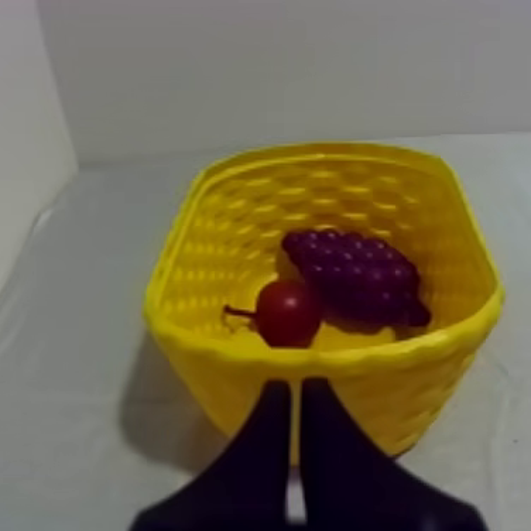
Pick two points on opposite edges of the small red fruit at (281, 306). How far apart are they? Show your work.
Actual size: about 4.5 cm
Opposite edges: (260, 334), (299, 283)
Size in pixels = sqrt((299 - 260)^2 + (334 - 283)^2) = 64 px
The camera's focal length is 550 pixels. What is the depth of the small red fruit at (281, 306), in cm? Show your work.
Depth = focal length * actual size / size in pixels = 550 * 4.5 / 64 = 38.7 cm
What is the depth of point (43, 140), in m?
0.62
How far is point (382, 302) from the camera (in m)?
0.37
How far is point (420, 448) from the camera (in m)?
0.31
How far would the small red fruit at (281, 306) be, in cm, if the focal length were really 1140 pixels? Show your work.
Depth = focal length * actual size / size in pixels = 1140 * 4.5 / 64 = 80.2 cm
